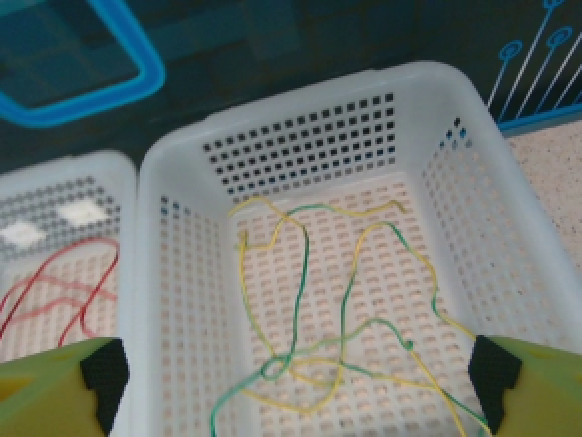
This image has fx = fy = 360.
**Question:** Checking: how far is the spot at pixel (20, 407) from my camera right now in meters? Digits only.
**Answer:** 0.06

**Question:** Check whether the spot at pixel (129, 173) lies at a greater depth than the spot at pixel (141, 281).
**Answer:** yes

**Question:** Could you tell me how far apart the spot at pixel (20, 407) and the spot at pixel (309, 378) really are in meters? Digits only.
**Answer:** 0.26

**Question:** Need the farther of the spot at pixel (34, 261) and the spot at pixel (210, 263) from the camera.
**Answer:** spot at pixel (34, 261)

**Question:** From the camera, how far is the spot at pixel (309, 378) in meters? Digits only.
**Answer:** 0.29

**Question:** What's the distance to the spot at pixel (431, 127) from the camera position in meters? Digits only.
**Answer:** 0.29

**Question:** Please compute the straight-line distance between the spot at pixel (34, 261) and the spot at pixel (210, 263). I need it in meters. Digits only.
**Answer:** 0.23

